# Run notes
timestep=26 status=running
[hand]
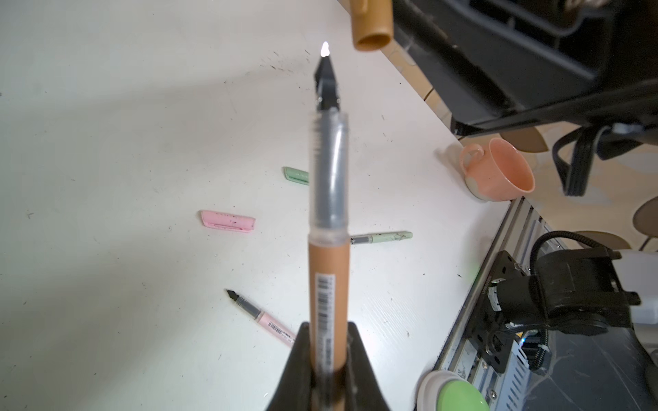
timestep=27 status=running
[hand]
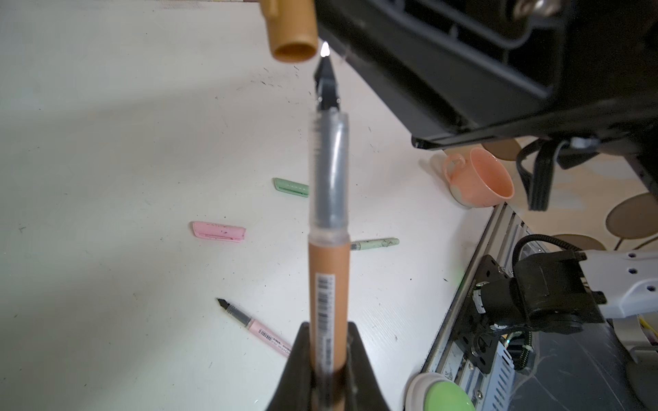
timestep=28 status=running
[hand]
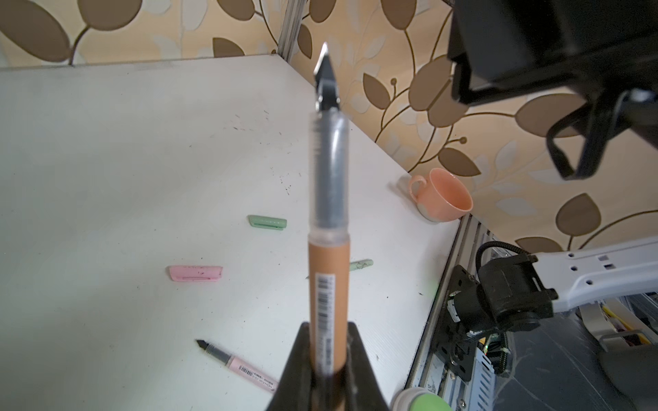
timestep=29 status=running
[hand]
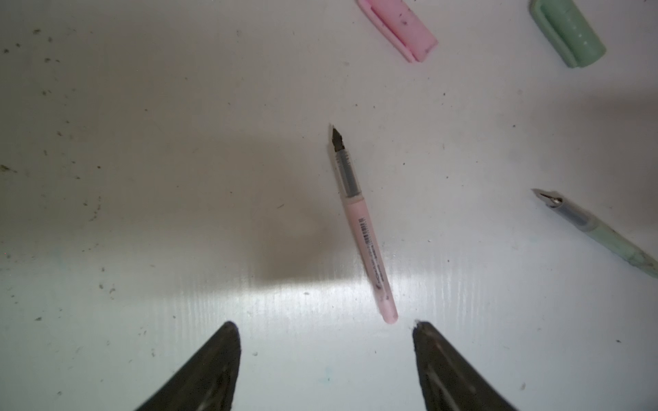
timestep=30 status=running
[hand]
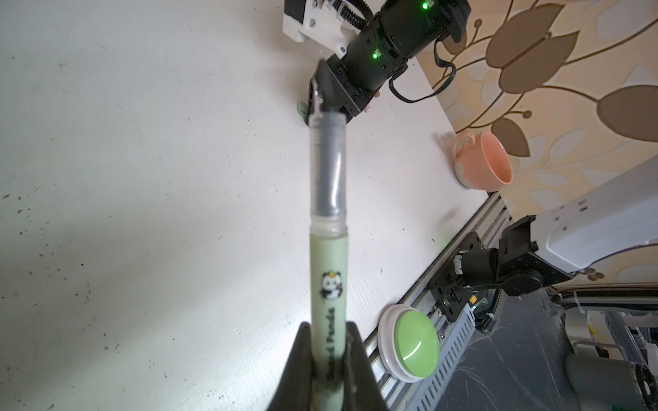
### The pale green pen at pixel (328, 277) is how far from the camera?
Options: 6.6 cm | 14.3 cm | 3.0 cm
6.6 cm

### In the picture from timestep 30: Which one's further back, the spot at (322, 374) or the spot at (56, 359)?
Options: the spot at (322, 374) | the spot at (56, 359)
the spot at (56, 359)

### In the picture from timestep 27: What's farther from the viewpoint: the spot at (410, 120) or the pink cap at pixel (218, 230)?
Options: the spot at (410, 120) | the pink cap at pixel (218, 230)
the pink cap at pixel (218, 230)

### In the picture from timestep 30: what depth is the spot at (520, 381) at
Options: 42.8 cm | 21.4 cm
42.8 cm

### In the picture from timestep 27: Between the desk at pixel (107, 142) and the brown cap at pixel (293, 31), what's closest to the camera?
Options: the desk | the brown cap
the brown cap

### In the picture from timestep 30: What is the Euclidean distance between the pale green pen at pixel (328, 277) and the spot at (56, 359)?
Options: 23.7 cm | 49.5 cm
23.7 cm

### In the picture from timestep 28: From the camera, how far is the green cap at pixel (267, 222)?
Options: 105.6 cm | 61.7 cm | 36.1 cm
36.1 cm

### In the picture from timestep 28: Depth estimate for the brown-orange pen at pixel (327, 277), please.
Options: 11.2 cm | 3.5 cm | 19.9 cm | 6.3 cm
6.3 cm

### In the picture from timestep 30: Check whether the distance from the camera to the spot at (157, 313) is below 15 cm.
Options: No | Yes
No

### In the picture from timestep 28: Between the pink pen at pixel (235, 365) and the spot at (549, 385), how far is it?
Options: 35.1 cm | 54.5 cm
54.5 cm

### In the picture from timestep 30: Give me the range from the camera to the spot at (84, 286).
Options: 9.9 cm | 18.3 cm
18.3 cm

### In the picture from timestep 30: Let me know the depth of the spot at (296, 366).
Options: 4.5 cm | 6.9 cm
6.9 cm

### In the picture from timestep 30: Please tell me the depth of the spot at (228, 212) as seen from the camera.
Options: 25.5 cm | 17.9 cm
25.5 cm

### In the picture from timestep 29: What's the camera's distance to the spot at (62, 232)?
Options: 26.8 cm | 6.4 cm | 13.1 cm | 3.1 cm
13.1 cm

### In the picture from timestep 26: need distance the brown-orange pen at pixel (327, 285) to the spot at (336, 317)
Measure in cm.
1.0 cm

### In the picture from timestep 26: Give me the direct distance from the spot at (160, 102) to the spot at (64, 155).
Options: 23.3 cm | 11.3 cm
11.3 cm

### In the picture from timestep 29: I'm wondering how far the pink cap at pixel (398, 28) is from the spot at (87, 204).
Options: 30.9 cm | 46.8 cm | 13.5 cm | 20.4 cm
20.4 cm

